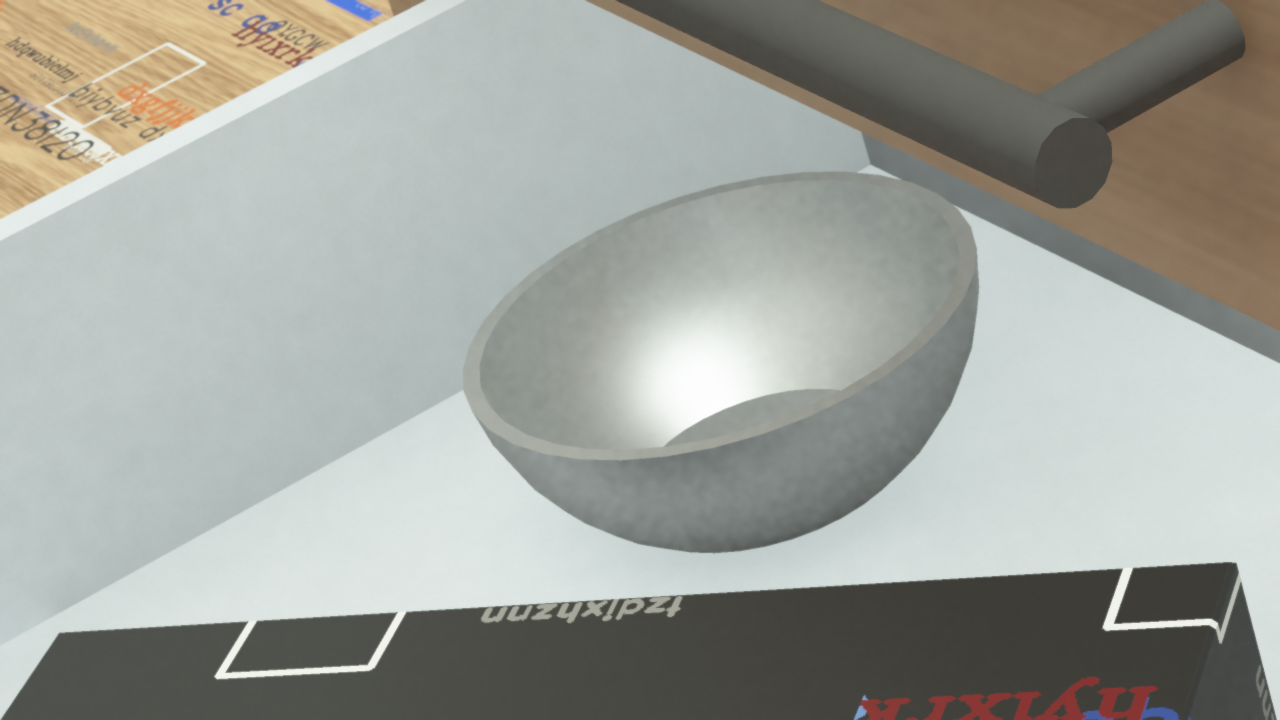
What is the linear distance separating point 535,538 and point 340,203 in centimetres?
7.5

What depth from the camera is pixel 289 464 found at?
775mm

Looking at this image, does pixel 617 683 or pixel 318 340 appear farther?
pixel 318 340

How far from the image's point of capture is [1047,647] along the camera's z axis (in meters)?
0.59

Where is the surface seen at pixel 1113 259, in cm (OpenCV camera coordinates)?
(8.5, -1.8, 75.0)

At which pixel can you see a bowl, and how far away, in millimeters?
[731, 357], 751 millimeters

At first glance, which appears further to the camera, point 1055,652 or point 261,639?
point 261,639

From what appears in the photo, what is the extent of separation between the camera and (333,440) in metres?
0.78

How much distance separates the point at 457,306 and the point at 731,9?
0.835 ft

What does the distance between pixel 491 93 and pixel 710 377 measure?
0.228ft

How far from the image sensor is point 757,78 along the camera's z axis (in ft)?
2.05

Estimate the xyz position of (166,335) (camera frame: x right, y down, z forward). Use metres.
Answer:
(-0.085, -0.004, 0.754)

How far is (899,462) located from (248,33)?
87.3 centimetres

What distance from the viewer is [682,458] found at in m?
0.68

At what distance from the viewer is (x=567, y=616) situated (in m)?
0.64

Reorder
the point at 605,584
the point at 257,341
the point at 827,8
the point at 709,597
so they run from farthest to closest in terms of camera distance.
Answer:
the point at 257,341 → the point at 605,584 → the point at 709,597 → the point at 827,8

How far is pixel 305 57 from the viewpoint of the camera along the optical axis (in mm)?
1505

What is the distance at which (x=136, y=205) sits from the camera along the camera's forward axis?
0.74 m
